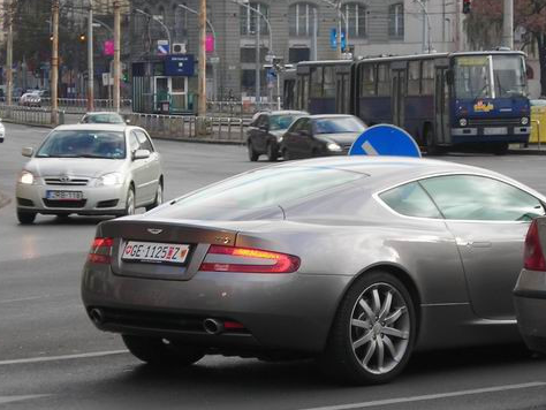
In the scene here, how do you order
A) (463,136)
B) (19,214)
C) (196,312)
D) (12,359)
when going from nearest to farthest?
(196,312)
(12,359)
(19,214)
(463,136)

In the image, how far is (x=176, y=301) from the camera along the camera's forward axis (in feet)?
32.9

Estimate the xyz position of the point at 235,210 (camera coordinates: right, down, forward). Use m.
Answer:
(-0.22, 0.03, 10.57)

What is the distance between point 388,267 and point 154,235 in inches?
54.9

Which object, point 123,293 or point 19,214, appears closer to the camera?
point 123,293

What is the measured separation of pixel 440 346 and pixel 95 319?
209 centimetres

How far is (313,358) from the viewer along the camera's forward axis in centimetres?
1086

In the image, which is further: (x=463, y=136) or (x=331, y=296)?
(x=463, y=136)

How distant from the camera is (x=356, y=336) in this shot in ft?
33.6

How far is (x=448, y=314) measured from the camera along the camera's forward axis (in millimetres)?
10801

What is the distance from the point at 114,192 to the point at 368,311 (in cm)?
1677

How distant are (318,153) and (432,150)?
1073 cm

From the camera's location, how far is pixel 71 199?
26.8 meters

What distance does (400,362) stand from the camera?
34.4 ft

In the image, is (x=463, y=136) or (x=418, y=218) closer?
(x=418, y=218)

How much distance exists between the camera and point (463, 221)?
11.1 m

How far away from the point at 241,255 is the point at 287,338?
54 centimetres

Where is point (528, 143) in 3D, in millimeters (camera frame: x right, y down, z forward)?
(8136, -1966, 56705)

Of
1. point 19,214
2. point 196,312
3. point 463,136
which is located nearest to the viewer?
point 196,312

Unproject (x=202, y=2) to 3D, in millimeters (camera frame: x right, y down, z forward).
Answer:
(-2817, -8041, 71079)

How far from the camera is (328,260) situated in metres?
10.2

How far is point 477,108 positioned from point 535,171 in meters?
10.6

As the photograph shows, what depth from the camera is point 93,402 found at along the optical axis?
32.5ft
